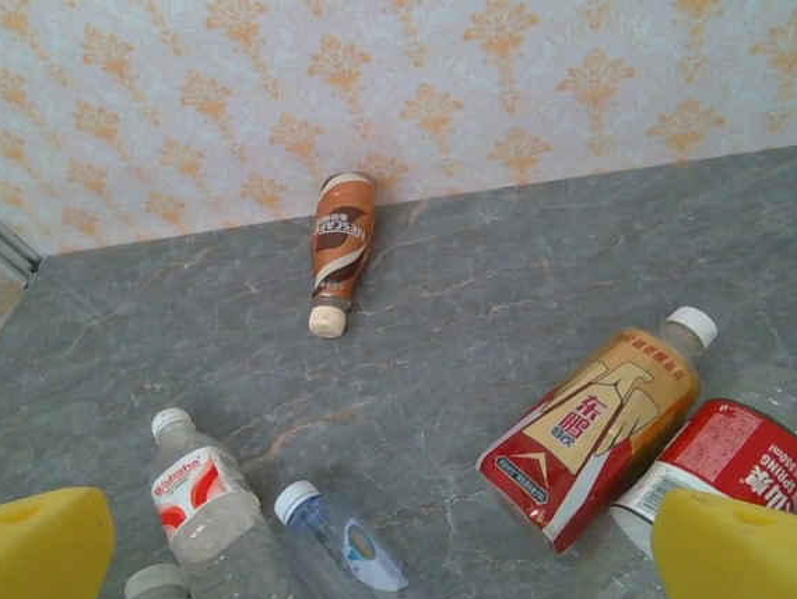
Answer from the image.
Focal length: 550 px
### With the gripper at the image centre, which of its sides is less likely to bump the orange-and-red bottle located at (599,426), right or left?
left

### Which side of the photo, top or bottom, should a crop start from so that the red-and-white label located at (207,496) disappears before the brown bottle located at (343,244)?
bottom

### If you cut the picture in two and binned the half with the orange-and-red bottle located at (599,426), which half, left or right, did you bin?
right

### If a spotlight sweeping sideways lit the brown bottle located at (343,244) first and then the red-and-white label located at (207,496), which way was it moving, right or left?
left

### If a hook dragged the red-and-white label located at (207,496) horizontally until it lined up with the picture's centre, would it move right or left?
right

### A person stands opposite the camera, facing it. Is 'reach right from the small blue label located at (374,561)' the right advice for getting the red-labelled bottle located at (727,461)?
no

